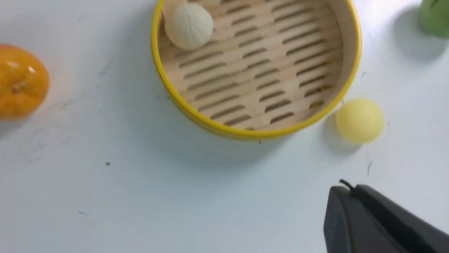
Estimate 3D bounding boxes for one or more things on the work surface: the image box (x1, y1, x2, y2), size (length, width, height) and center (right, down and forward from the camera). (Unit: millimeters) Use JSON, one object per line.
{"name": "yellow round object", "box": [336, 99, 384, 144], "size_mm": [51, 48, 37], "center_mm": [159, -5, 383]}

